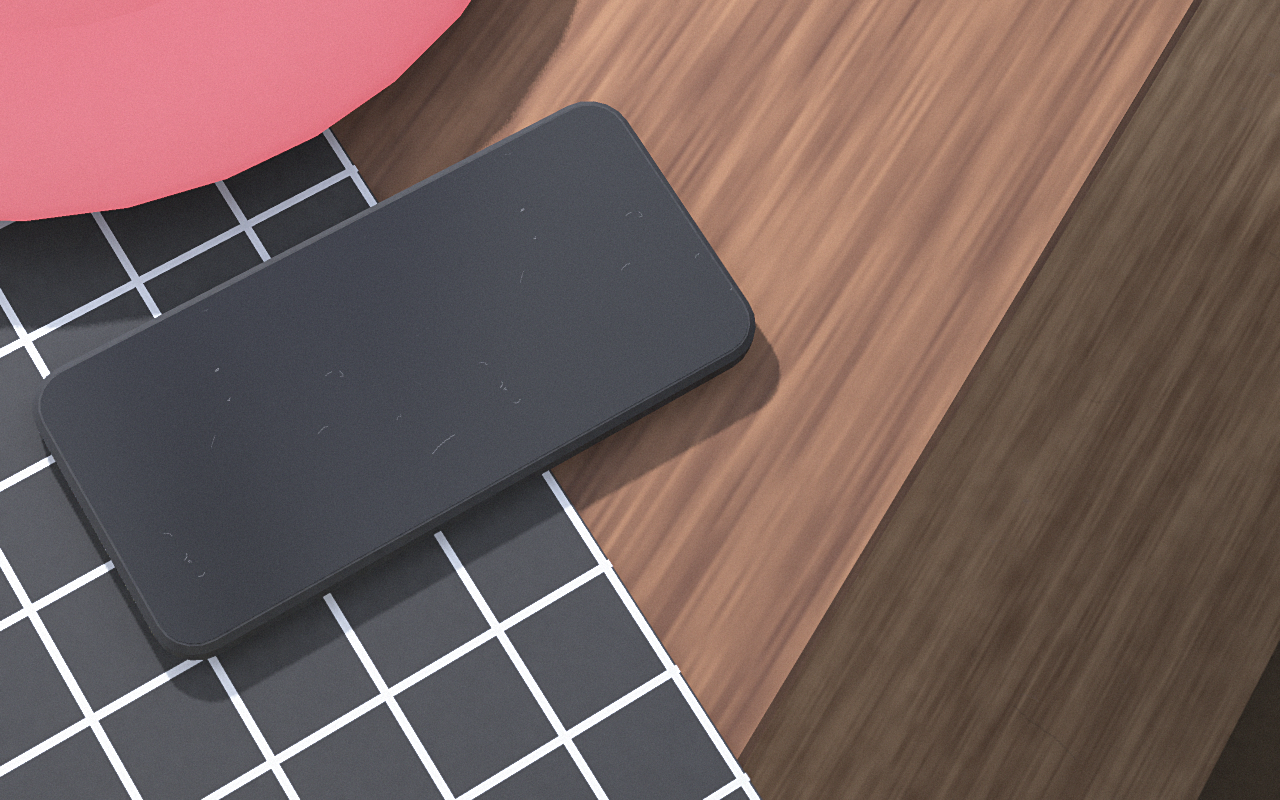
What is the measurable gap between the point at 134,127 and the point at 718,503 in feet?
0.51

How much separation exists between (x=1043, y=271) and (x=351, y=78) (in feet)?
2.52

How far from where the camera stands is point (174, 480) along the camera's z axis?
481 millimetres

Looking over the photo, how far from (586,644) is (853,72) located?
6.11 inches

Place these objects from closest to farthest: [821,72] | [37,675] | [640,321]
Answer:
1. [37,675]
2. [640,321]
3. [821,72]

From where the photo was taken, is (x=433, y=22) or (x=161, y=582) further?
(x=433, y=22)

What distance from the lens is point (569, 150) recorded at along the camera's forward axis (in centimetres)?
51.5

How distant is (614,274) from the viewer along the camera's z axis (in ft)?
1.66

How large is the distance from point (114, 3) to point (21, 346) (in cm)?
8.5

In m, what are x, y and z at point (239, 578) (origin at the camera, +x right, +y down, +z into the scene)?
(-0.084, 0.038, 0.475)

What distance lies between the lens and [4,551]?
1.576 ft

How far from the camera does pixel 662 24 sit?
539mm

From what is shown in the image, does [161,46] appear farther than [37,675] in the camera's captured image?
Yes

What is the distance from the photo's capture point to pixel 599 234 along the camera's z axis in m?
0.51

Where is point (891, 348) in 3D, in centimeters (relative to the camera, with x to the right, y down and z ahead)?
(5.8, -1.2, 51.7)

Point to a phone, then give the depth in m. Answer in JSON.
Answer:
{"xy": [389, 377], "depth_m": 0.493}

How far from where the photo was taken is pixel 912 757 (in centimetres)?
112.4

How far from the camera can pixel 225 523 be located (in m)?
0.48
